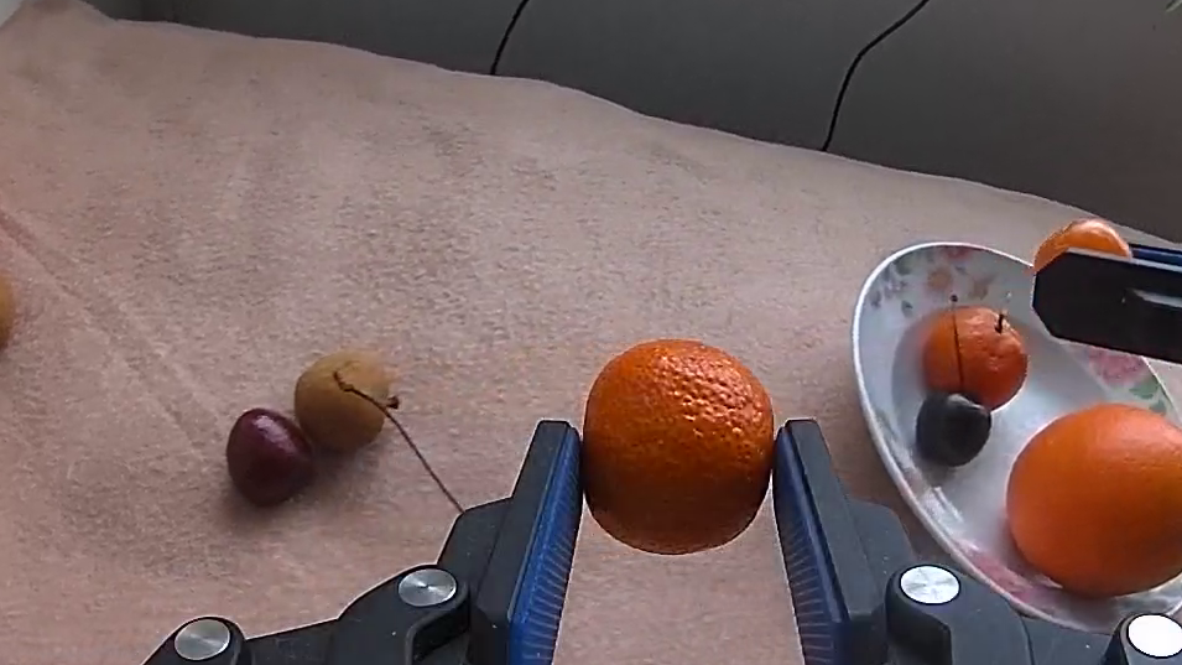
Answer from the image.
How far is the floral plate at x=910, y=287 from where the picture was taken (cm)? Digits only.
29.2
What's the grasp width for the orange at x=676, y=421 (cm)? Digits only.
3.0
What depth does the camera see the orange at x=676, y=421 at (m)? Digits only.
0.114
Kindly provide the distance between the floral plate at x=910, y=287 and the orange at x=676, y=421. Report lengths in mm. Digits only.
201
